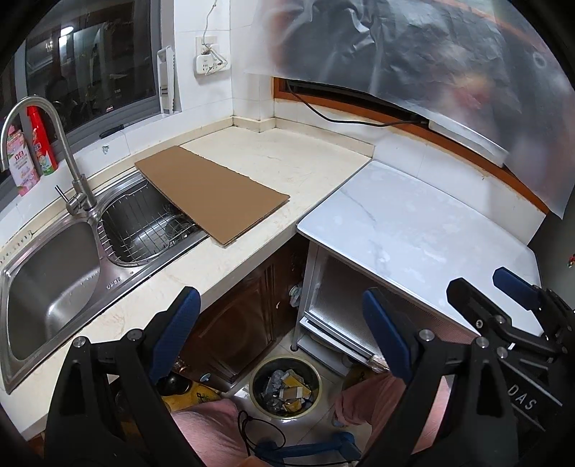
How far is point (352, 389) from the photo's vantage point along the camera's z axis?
1.770 ft

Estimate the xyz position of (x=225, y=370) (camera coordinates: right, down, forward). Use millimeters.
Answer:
(-184, 458, 585)

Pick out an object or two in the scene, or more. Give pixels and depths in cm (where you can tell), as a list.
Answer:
- tap (87, 194)
- round trash bin (285, 385): 70.7 cm
- steel double sink (54, 279)
- flat brown cardboard sheet (211, 192): 46.3 cm
- wire rack (150, 229)

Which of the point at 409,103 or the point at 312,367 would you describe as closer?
the point at 409,103

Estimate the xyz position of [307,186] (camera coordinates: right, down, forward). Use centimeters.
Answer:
(5.4, -9.2, 49.6)

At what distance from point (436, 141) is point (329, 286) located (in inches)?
18.85

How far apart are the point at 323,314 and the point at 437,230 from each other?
0.371 meters

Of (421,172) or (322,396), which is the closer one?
(421,172)

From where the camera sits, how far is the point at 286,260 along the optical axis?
0.504m

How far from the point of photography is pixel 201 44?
0.551 m

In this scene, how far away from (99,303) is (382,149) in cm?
78.2

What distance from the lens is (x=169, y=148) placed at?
2.250 ft

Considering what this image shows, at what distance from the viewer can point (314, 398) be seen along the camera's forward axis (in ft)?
1.938

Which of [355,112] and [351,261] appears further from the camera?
[355,112]

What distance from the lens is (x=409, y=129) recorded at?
501mm

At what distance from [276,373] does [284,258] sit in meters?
0.586

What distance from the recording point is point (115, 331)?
0.229 metres

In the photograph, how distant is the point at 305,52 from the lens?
0.490 metres
